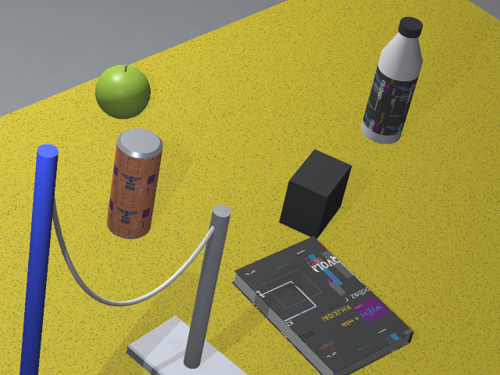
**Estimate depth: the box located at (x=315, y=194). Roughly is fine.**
about 1.6 m

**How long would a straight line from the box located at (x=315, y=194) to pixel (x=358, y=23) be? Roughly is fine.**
about 0.5 m

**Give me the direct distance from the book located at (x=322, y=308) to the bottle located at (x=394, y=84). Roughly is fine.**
about 0.4 m

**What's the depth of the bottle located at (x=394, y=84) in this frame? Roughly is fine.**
about 1.8 m

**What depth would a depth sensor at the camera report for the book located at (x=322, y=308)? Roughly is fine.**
about 1.6 m

